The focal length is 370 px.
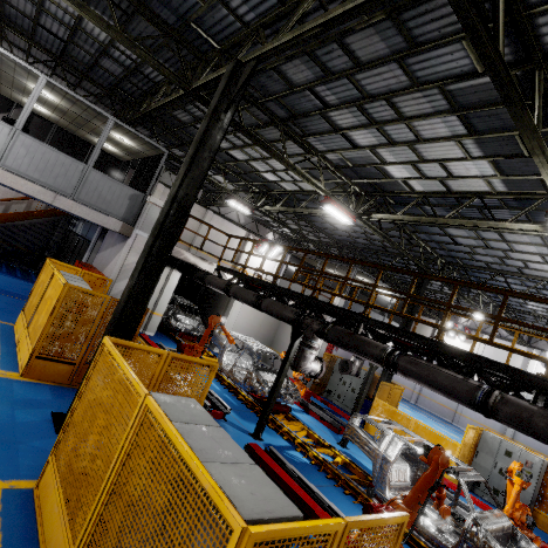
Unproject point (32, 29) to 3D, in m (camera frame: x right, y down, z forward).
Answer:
(-8.30, -8.45, 13.47)

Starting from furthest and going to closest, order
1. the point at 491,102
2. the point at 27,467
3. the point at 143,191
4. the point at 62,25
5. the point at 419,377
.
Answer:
the point at 143,191, the point at 62,25, the point at 491,102, the point at 419,377, the point at 27,467

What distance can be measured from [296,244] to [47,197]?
1977 cm

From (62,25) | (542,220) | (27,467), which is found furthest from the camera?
(62,25)

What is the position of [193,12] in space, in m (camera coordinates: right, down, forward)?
(-1.85, -6.16, 8.90)

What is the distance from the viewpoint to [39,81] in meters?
11.4

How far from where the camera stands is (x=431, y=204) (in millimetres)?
12346

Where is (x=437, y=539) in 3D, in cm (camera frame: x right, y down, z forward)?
(324, 521, 722)

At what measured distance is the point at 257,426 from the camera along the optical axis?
1047cm

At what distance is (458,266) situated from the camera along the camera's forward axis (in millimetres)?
18831

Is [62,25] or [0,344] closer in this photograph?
[0,344]

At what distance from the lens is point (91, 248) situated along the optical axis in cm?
1619

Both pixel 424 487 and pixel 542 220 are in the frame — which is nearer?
pixel 424 487

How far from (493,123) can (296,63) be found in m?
4.80

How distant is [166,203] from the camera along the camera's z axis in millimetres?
7757

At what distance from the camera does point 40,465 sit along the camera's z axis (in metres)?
5.99

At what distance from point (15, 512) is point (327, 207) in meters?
11.9

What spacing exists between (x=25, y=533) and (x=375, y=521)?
4.19 metres

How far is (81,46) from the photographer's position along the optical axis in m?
13.2

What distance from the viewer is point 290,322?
10246 millimetres

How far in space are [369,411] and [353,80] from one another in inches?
536

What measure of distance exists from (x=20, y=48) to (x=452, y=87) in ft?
55.7

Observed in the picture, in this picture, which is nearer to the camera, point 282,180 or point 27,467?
point 27,467
